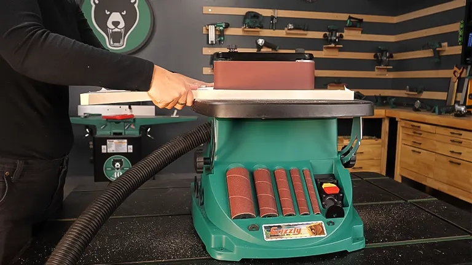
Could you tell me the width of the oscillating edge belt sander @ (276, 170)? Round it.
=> 0.4 metres
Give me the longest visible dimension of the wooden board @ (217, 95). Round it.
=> 0.7 metres
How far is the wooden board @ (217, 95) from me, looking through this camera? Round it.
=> 1.5 metres
